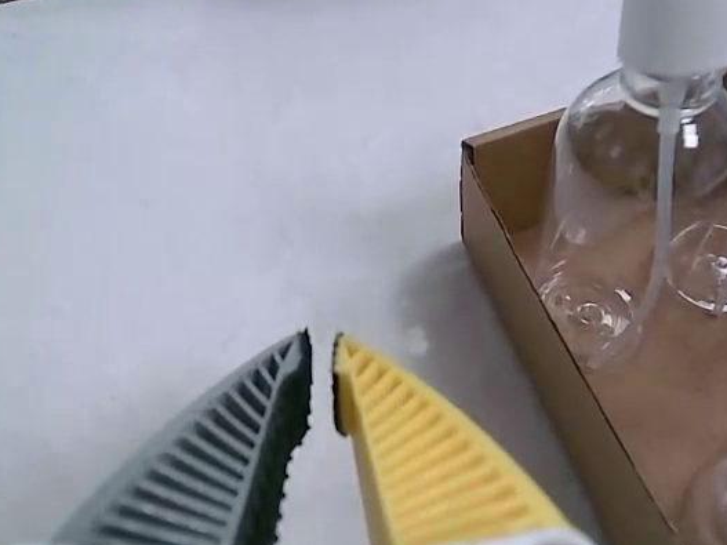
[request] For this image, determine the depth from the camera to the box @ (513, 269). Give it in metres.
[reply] It's about 0.185 metres away.
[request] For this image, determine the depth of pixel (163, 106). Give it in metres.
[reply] It's about 0.315 metres away.
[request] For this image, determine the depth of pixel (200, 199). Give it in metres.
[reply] It's about 0.273 metres away.
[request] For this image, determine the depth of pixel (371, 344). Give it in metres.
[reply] It's about 0.222 metres away.
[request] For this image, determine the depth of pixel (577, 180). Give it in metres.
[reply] It's about 0.153 metres away.
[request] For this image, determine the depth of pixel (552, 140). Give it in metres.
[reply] It's about 0.209 metres away.
